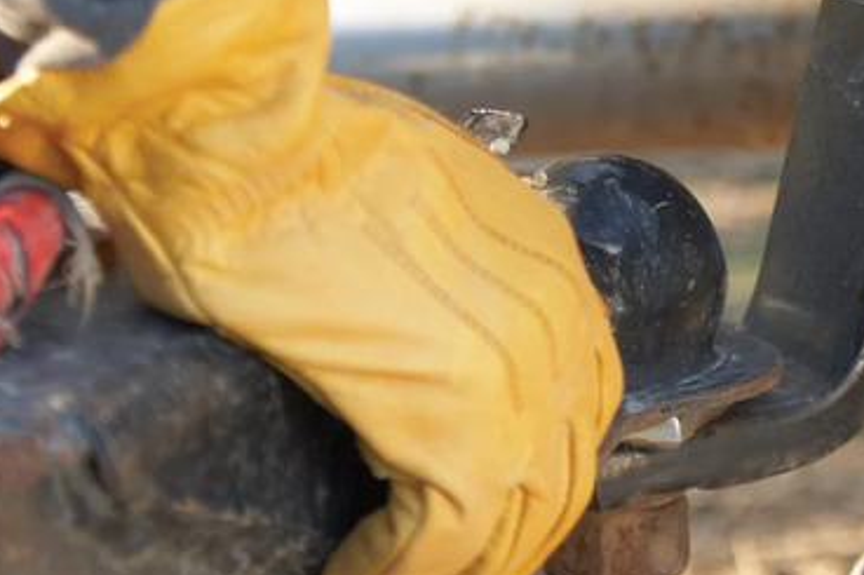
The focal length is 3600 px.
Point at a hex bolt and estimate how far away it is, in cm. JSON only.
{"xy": [625, 557], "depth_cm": 106.0}
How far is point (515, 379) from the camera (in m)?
0.942
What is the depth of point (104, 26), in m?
0.883
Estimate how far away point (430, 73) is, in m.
1.427
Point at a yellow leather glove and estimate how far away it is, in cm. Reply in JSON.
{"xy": [341, 271], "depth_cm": 92.1}
